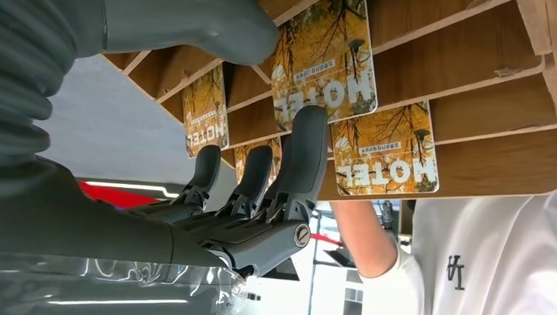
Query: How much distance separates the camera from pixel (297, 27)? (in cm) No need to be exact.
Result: The depth is 13 centimeters.
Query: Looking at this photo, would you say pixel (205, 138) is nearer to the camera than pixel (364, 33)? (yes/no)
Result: No
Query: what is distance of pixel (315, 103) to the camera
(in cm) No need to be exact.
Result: About 12 centimeters from the camera.
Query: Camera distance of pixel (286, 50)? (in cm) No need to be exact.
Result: Roughly 13 centimeters from the viewpoint.
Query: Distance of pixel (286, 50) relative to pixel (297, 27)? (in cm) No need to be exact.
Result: Straight line: 1 centimeter.
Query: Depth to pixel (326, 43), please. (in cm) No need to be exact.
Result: Around 12 centimeters.
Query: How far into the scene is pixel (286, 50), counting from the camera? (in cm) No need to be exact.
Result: It's 13 centimeters away.
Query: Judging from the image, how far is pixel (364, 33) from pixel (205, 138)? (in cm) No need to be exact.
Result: Roughly 12 centimeters in a straight line.
